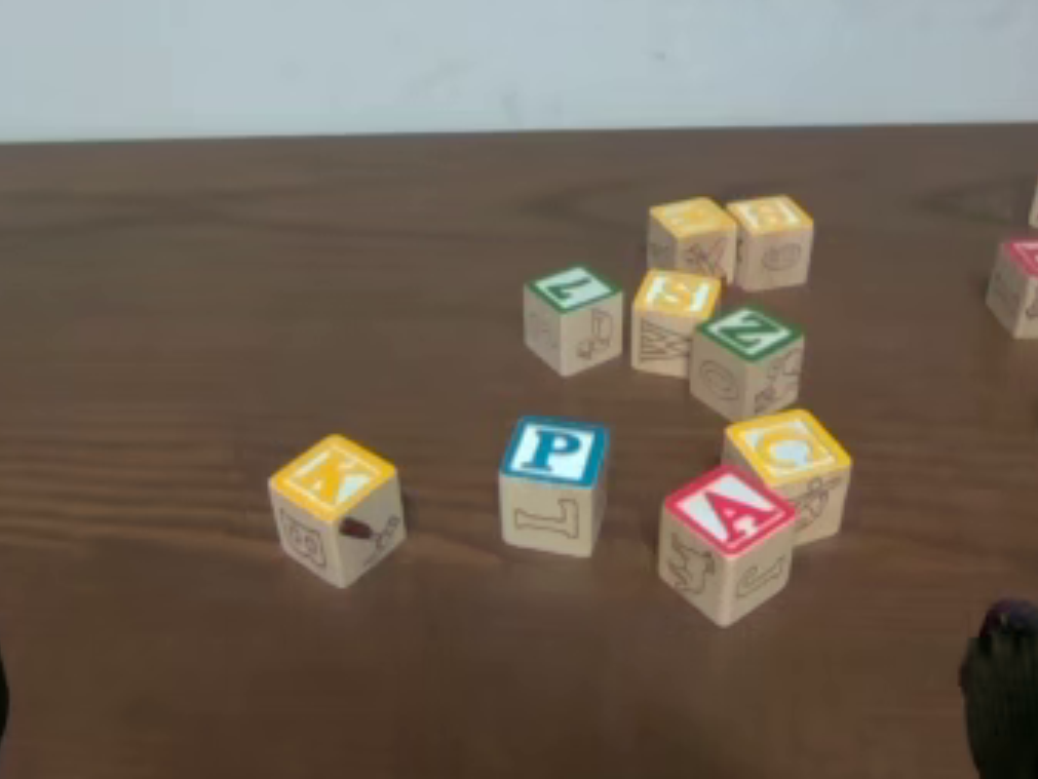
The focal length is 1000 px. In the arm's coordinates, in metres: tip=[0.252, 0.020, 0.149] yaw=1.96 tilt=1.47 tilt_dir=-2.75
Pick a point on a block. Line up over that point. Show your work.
Block: pixel (722, 540)
Where the gripper would land: below the image
Error right in the image ≈ 0.063 m
Error up in the image ≈ 0.142 m
Image right, in the arm's axes = (cos(yaw), sin(yaw)) = (cos(1.96), sin(1.96)) = (-0.379, 0.925)
Image up, in the arm's axes = (-sin(yaw), cos(yaw)) = (-0.925, -0.379)
Move = error right × image right + error up × image up = 0.063 × (-0.379, 0.925) + 0.142 × (-0.925, -0.379) = (-0.155, 0.004) m
New position = tip + move = (0.252, 0.020) + (-0.155, 0.004) = (0.097, 0.024) m
Length of the move = √((-0.155)² + 0.004²) = 0.155 m
Lined up before moving (within 0.02 m)? 0.155 ≥ 0.02, so no
